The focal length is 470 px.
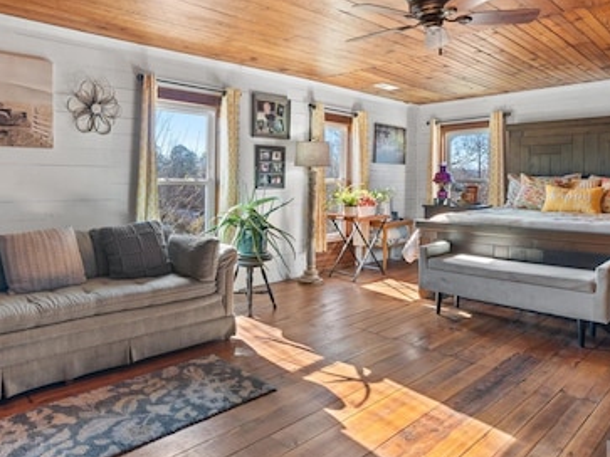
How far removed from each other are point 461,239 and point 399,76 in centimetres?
191

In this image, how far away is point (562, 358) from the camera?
3492mm

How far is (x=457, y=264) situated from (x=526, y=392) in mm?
1389

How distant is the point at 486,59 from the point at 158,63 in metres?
3.06

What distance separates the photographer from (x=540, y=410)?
2.74 m

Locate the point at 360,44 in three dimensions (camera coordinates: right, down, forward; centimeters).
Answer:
(45, -156, 389)

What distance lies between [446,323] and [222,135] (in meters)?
2.64

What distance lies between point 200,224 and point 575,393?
3211 millimetres

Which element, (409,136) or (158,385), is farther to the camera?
(409,136)

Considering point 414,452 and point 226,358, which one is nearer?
point 414,452

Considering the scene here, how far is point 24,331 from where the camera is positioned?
2.43 metres

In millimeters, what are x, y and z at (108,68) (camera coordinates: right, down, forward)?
(-1652, -1346, 3610)

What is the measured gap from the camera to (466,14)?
111 inches

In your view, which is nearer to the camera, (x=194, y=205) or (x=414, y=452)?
(x=414, y=452)

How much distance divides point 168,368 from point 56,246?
1.09 meters

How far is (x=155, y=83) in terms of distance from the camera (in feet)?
12.6

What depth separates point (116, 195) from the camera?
149 inches

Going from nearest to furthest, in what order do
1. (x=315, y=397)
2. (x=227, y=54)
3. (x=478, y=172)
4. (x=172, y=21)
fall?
(x=315, y=397) → (x=172, y=21) → (x=227, y=54) → (x=478, y=172)

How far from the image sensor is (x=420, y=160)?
7.37 m

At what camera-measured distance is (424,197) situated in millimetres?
7344

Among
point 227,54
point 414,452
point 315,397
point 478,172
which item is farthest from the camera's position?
point 478,172

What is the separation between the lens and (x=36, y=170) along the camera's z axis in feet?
10.8

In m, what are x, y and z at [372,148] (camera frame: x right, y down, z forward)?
(0.90, -1.14, 6.62)
